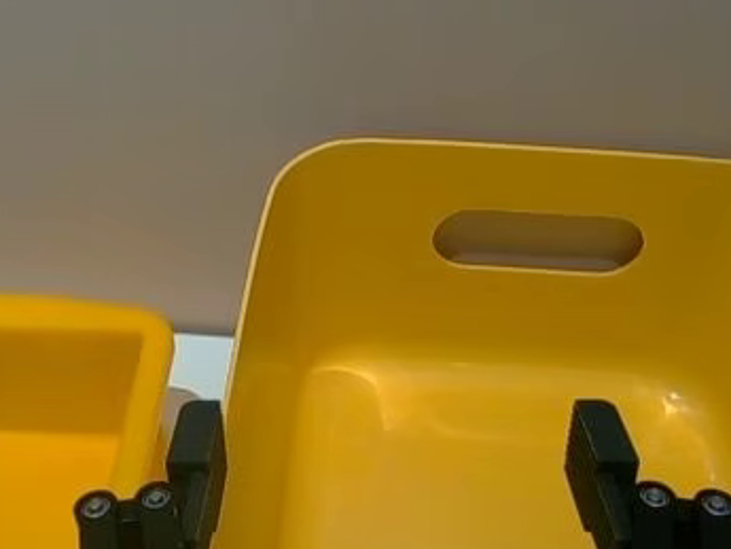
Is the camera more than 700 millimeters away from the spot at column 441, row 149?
nope

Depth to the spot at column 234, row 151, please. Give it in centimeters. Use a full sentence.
The spot at column 234, row 151 appears at a camera distance of 30.6 centimeters.

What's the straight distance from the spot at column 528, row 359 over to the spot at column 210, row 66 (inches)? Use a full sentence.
The spot at column 210, row 66 lies at a distance from the spot at column 528, row 359 of about 7.4 inches.

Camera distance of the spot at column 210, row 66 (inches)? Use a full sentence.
Looking through the camera, the spot at column 210, row 66 is about 11.0 inches away.

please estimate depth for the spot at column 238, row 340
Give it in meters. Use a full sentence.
The spot at column 238, row 340 lies at roughly 0.219 meters from the camera.

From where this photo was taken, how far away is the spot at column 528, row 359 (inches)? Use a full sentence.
Relative to the camera, the spot at column 528, row 359 sits at a depth of 14.5 inches.

